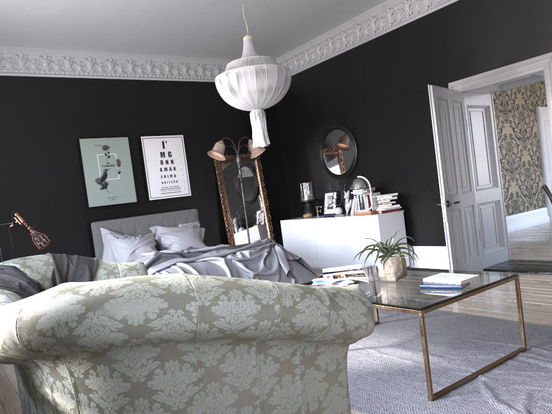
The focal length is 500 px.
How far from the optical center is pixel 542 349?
3527 millimetres

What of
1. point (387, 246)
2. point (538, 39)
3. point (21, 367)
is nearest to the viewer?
point (21, 367)

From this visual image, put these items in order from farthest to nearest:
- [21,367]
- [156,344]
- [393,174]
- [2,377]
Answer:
[393,174] > [2,377] > [21,367] > [156,344]

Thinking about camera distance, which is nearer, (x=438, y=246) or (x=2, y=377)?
(x=2, y=377)

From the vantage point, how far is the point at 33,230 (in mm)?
6499

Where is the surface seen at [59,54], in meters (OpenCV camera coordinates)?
(-3.23, -2.28, 7.46)

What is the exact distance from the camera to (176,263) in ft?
19.3

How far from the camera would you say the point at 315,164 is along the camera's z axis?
910cm

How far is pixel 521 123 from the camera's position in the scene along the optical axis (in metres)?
10.6

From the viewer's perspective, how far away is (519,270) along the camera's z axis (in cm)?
623

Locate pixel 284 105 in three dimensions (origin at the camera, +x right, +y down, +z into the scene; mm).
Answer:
(162, -1958, 9638)

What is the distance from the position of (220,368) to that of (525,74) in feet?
18.3

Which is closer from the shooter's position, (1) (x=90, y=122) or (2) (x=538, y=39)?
(2) (x=538, y=39)

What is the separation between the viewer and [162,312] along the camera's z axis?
149 centimetres

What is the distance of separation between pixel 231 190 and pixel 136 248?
7.65 feet

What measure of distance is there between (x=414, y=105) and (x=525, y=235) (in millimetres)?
3984

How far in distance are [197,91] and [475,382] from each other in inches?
278

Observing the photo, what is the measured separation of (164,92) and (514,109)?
23.5 feet

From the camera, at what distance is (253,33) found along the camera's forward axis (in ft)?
25.9

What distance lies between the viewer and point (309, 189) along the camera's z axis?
8997 mm

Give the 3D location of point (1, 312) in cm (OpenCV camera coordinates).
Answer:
(-93, 36, 168)

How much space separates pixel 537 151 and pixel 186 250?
824 centimetres

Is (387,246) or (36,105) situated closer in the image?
(387,246)
